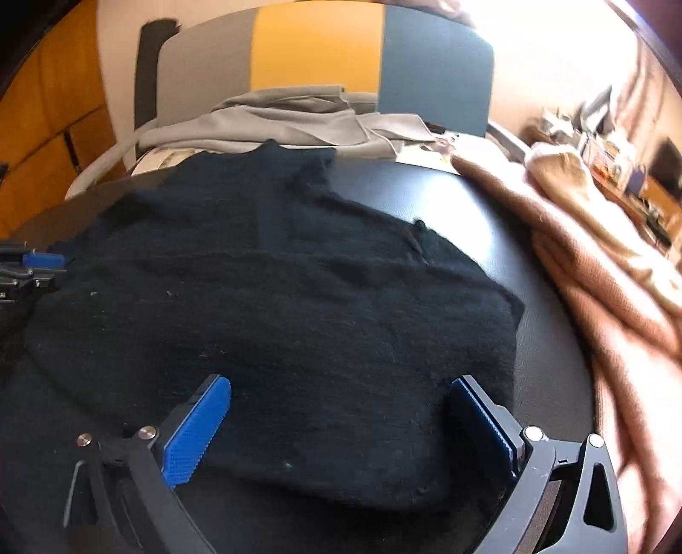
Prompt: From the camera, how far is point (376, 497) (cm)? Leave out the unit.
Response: 8.2

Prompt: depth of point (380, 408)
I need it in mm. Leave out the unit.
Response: 107

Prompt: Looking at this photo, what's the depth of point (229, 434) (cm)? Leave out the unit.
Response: 9.5

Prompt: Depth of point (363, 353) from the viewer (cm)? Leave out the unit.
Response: 12.3

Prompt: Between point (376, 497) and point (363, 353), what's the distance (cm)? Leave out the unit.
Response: 6.8

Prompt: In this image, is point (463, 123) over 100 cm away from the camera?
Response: no

